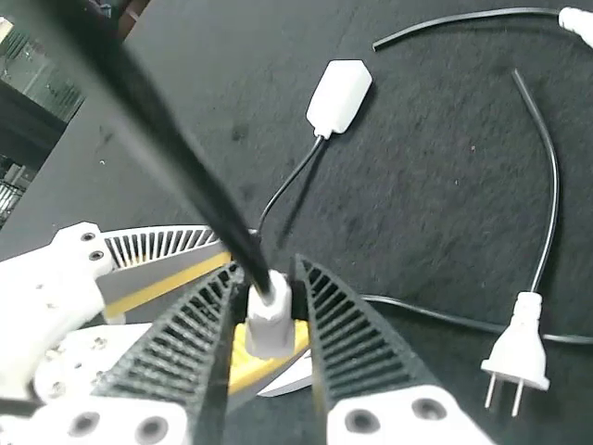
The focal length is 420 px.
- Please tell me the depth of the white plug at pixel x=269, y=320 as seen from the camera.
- 11.5 centimeters
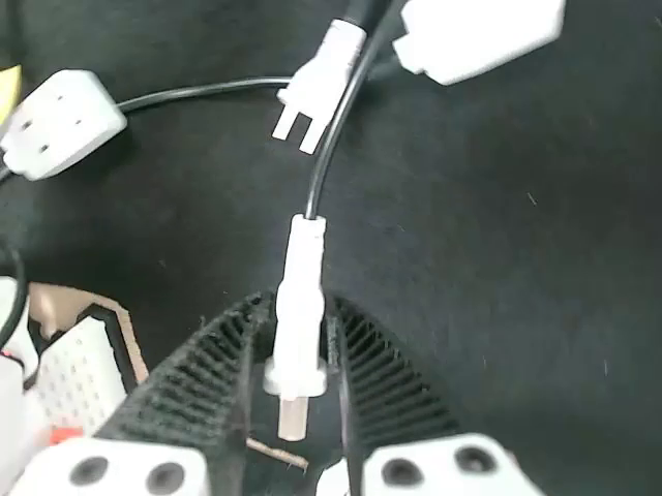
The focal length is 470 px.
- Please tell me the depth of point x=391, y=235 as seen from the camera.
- 22.2 centimeters
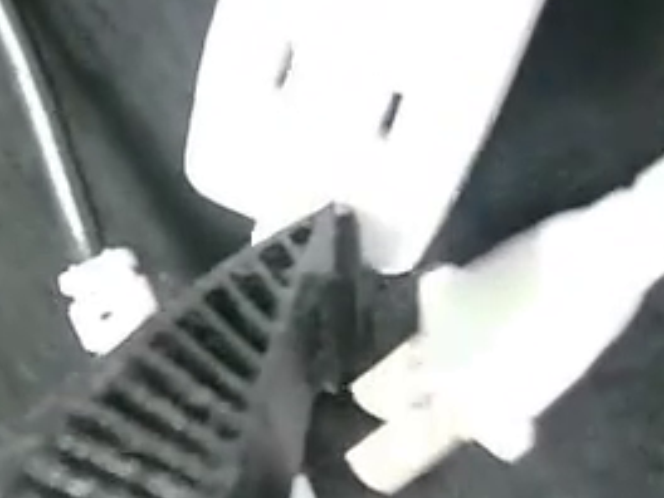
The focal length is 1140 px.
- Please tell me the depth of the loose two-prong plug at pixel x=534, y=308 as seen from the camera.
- 12.4 centimeters
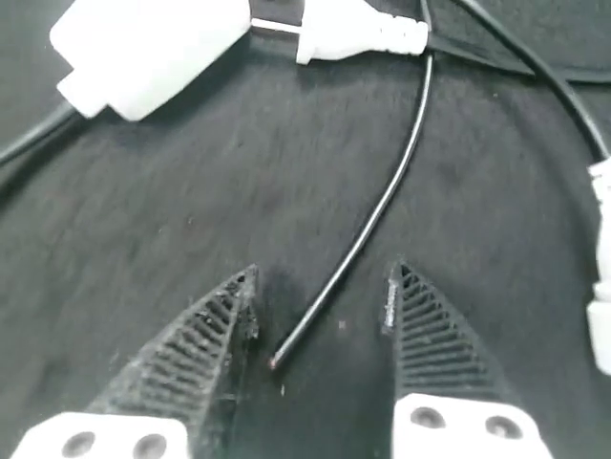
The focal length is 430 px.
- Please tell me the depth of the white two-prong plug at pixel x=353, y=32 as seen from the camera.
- 13.3 centimeters
